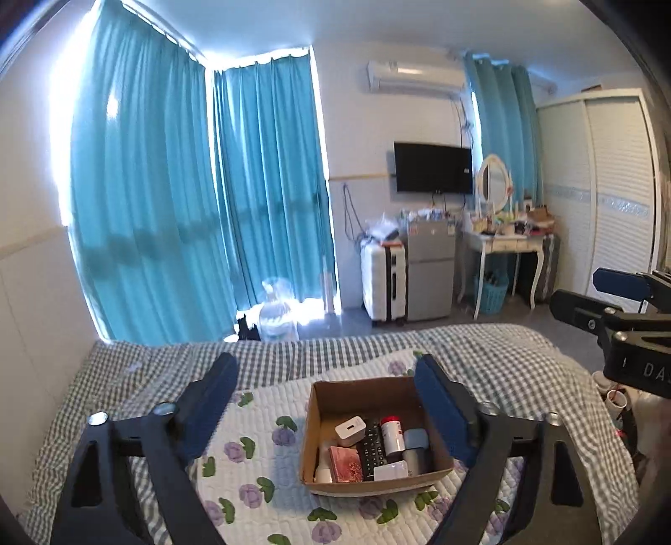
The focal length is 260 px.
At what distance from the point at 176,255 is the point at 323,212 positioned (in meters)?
1.275

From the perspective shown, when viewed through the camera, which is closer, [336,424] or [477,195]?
[336,424]

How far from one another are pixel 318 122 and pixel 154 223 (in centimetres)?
153.9

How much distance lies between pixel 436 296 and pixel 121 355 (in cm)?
202.4

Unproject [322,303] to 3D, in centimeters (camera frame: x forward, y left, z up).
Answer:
(240.8, 3.4, -15.1)

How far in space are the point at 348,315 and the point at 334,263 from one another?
0.473m

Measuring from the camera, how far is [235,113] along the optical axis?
5.902 ft

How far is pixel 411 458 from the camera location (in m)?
0.339

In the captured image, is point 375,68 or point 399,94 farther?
point 399,94

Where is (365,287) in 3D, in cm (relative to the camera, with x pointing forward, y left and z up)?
(208.6, -32.1, 0.0)

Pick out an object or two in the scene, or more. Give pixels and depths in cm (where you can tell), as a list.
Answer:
- red-capped bottle (391,434): 39.1 cm
- open cardboard box (311,436): 36.6 cm
- pink patterned box (345,463): 35.0 cm
- wardrobe (608,189)
- white charger (349,431): 37.9 cm
- small fridge (430,268): 183.7 cm

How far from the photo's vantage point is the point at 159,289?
1.180 meters

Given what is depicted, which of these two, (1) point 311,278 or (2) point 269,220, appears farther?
(1) point 311,278

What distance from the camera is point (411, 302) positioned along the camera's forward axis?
1.931m

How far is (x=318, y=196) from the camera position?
212.1cm

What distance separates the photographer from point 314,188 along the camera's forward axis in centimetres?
209.2

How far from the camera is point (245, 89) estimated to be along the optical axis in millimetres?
1721

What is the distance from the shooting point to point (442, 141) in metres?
1.795
